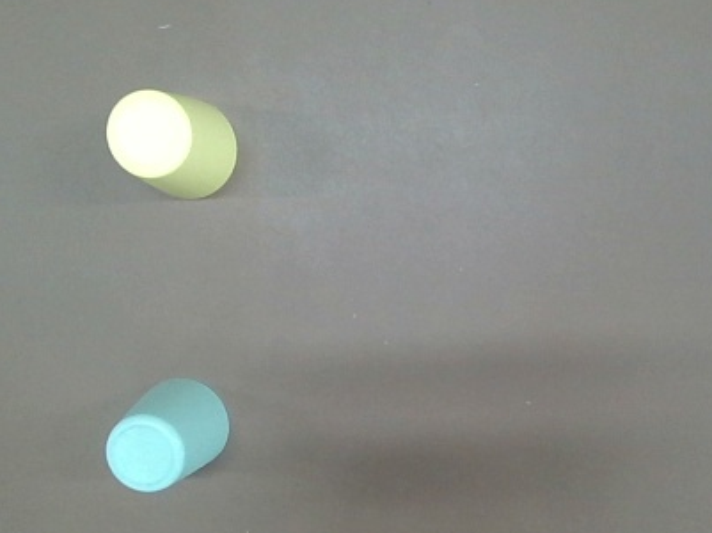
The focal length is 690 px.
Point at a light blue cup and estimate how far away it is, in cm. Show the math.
Location: (176, 429)
Endpoints: (112, 471), (218, 400)
Apparent size = √((218 - 112)² + (471 - 400)²) = 128 px
Real size ≈ 9.7 cm
Distance from the camera = focal length × real size / apparent size = 690 × 9.7 / 128 = 52.3 cm
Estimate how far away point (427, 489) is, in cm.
56.4
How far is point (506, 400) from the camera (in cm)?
55.2
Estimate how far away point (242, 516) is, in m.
0.572
